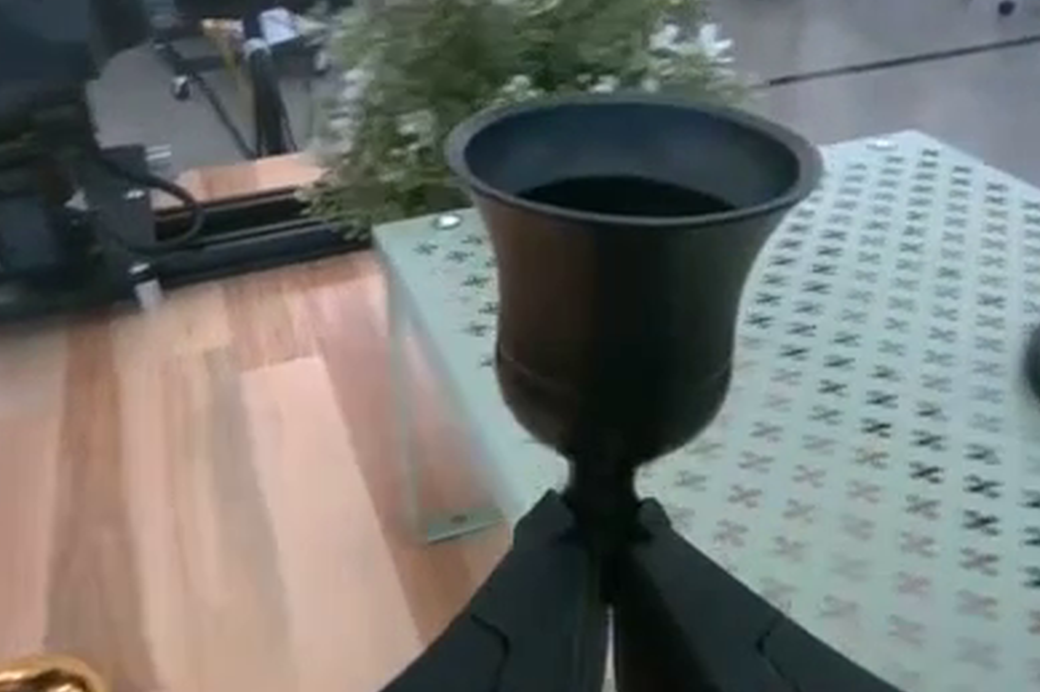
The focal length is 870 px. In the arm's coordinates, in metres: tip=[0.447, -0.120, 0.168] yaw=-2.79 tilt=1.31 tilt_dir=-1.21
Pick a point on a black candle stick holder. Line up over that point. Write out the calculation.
Black candle stick holder: at (632, 257)
Spot straight below the gripper: (597, 541)
Gap right in the picture: about 0.002 m
Gap up in the picture: about -0.005 m (measured parallel to the ground, though from here the point appears above the landing spot)
Picture right, in the arm's axes = (cos(yaw), sin(yaw)) = (cos(-2.79), sin(-2.79)) = (-0.939, -0.344)
Picture up, in the arm's axes = (-sin(yaw), cos(yaw)) = (0.344, -0.939)
Move = gap right * picture right + gap up * picture up = 0.002 * (-0.939, -0.344) + (-0.005) * (0.344, -0.939) = (-0.004, 0.004) m
Target = tip + move = (0.447, -0.120) + (-0.004, 0.004) = (0.443, -0.116) m
Length of the move = sqrt((-0.004)^2 + 0.004^2) = 0.006 m
Lined up to begin with (within 0.02 m)? 0.006 < 0.02, so yes
